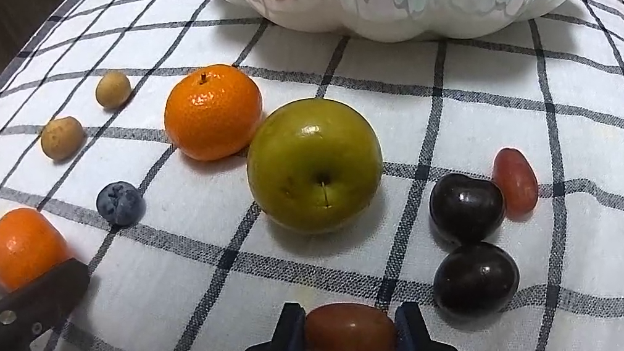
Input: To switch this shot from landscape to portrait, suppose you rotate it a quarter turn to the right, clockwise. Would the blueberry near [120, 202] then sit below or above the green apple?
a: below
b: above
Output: b: above
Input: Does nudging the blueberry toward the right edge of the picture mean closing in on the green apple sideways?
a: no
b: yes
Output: b: yes
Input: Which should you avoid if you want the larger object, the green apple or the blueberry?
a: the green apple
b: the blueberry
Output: b: the blueberry
